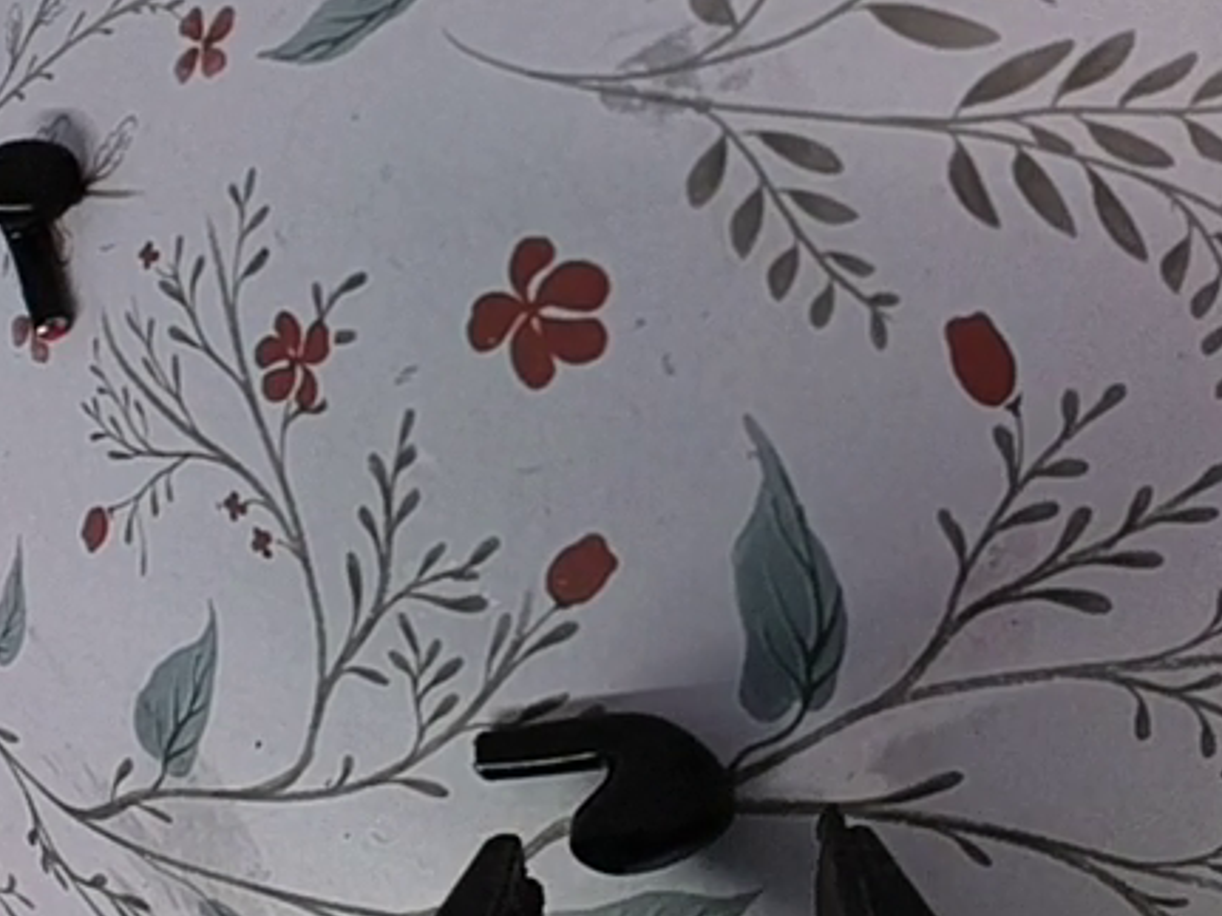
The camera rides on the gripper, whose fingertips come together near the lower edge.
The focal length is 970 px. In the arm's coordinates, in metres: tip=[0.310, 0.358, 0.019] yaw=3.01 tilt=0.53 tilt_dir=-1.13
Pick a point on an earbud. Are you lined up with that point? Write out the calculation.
Earbud: at (664, 801)
Going straight down, the gripper lands at: (692, 848)
Offset right in the picture: about -0.003 m
Offset up in the picture: about 0.007 m
Picture right, in the arm's axes = (cos(yaw), sin(yaw)) = (cos(3.01), sin(3.01)) = (-0.991, 0.131)
Picture up, in the arm's axes = (-sin(yaw), cos(yaw)) = (-0.131, -0.991)
Move = offset right * picture right + offset up * picture up = -0.003 * (-0.991, 0.131) + 0.007 * (-0.131, -0.991) = (0.002, -0.007) m
Goal = tip + move = (0.310, 0.358) + (0.002, -0.007) = (0.312, 0.351) m
Distance to move = sqrt(0.002^2 + (-0.007)^2) = 0.007 m
Lined up (within 0.02 m)? 0.007 < 0.02, so yes
